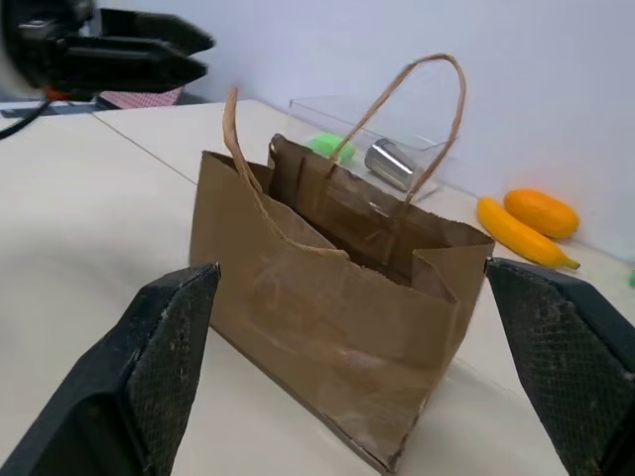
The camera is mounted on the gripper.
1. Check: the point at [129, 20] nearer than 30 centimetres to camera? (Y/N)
Y
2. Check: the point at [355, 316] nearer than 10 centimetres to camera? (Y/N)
N
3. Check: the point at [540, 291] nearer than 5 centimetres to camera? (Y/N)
N
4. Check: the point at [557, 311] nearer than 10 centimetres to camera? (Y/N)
Y
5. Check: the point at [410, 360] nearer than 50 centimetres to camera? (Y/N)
Y
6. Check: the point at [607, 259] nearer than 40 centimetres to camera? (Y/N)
N
